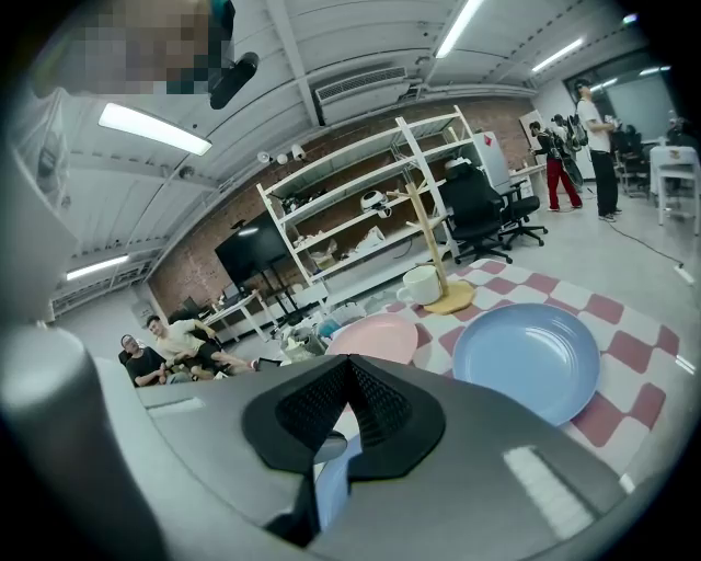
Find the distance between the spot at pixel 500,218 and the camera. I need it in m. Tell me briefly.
Its depth is about 1.31 meters.
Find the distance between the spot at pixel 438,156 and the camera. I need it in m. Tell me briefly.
Its depth is about 2.15 meters.
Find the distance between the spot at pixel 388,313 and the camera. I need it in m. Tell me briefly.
Its depth is about 0.47 meters.
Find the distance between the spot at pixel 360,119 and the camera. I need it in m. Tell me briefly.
Its depth is about 2.09 meters.
